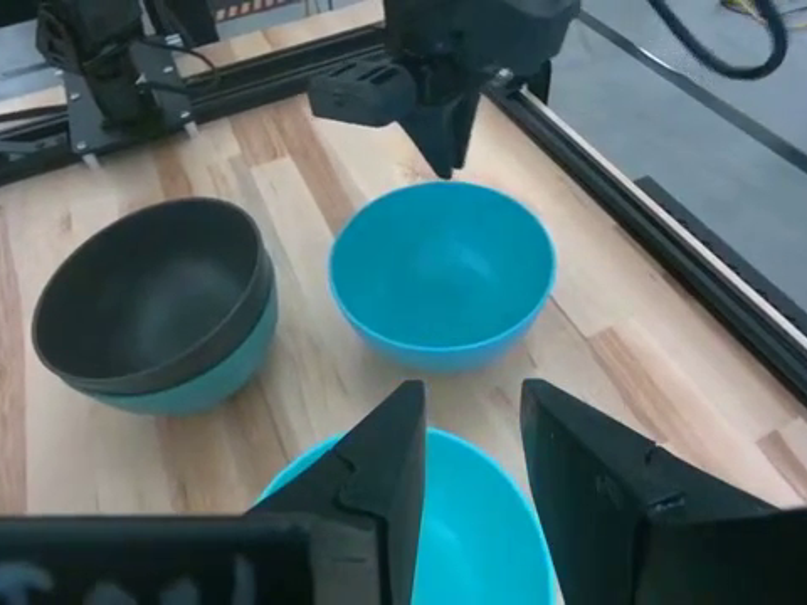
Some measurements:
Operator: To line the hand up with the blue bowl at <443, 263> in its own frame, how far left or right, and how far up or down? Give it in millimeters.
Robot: 6 mm right, 64 mm down.
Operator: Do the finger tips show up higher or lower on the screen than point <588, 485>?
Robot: Higher.
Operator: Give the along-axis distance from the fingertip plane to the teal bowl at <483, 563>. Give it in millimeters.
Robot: Approx. 127 mm.
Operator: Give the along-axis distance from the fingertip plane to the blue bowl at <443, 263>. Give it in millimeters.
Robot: Approx. 315 mm.
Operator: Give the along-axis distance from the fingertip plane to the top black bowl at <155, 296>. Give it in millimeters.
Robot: Approx. 284 mm.
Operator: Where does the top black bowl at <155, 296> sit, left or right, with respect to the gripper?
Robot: Left.
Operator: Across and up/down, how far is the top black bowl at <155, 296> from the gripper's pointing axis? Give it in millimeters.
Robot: 208 mm left, 81 mm down.
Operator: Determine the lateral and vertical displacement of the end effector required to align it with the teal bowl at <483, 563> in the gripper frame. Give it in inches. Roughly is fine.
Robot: 1 in right, 7 in down.
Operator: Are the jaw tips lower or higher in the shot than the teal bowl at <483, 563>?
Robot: Higher.
